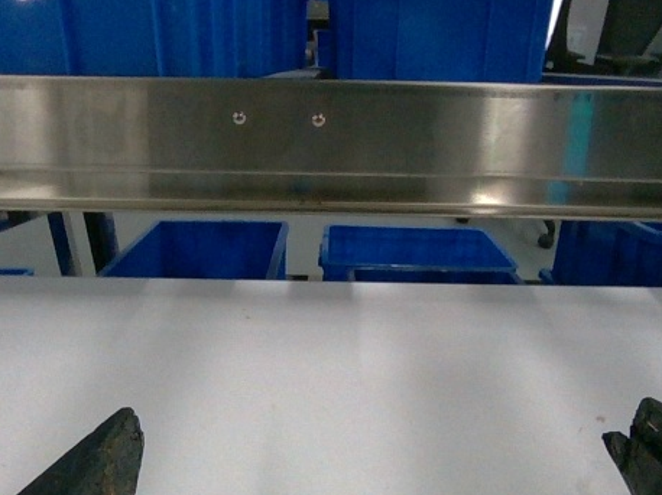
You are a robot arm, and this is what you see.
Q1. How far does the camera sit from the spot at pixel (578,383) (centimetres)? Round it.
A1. 41cm.

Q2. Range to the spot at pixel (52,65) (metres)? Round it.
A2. 0.43m.

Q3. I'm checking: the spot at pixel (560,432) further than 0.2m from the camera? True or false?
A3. True.

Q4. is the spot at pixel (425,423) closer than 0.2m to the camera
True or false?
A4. False.

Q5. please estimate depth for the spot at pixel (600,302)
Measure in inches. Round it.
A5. 20in.

